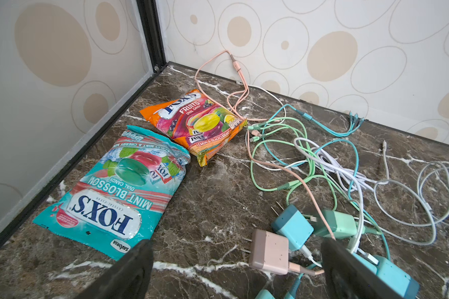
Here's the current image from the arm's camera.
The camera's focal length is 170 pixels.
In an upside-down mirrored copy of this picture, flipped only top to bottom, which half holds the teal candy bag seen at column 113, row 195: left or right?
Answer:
left
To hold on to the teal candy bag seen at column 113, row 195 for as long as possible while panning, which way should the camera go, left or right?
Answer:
left
